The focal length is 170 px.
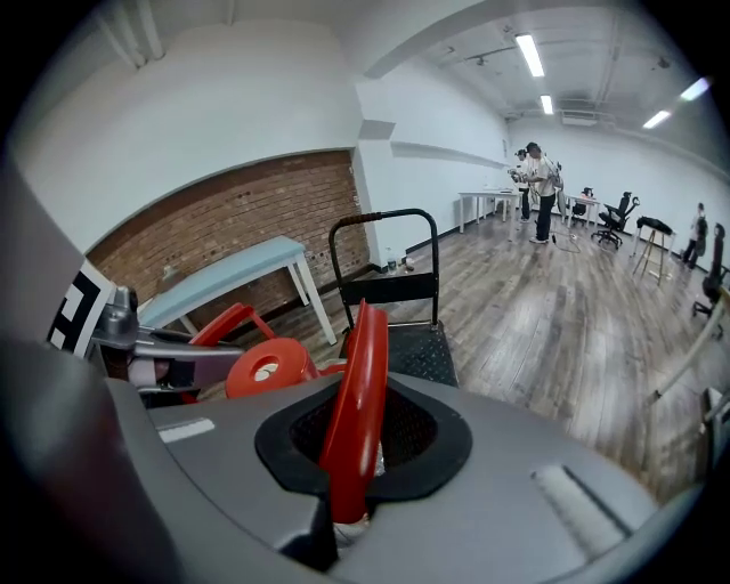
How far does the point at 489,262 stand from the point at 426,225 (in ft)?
3.524

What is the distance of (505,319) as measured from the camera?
102.7cm

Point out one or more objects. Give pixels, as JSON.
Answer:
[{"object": "red cap", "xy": [268, 371]}]

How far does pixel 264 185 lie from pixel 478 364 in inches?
78.82

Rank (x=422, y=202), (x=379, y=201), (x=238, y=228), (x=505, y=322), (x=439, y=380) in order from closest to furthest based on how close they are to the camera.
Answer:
(x=439, y=380) < (x=505, y=322) < (x=238, y=228) < (x=379, y=201) < (x=422, y=202)

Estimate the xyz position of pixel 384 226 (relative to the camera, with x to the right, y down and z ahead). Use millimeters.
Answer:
(177, -666, 1762)

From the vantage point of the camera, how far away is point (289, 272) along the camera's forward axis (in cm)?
153.0

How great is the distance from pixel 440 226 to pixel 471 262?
3.499 ft

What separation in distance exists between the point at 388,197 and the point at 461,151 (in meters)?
2.023

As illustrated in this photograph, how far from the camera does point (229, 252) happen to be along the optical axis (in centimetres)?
117.2

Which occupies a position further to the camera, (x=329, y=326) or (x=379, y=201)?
(x=379, y=201)

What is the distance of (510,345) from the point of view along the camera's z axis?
2.811 ft

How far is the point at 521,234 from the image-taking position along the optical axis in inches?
92.88

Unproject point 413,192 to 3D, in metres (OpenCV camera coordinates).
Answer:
(0.600, -1.283, 2.057)

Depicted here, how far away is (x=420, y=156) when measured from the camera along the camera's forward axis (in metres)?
1.926

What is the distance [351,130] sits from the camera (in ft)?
4.090

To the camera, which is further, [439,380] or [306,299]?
[306,299]

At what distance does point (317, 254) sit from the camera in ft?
5.428
